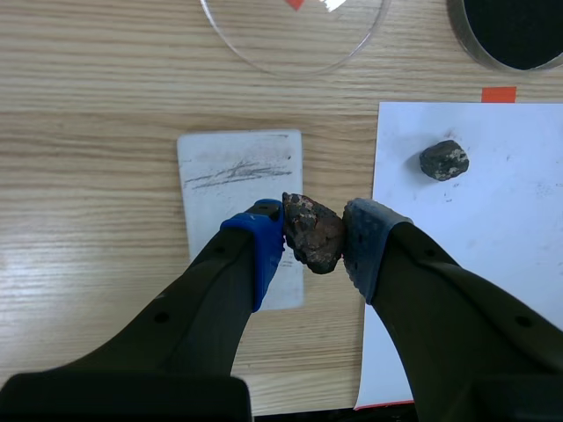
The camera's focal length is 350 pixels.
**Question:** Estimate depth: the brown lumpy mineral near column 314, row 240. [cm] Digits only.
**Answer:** 13.0

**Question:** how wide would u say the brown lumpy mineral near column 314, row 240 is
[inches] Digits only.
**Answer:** 0.9

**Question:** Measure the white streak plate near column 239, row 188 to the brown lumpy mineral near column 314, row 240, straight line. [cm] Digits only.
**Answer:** 6.2

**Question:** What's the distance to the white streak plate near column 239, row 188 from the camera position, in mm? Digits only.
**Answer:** 176

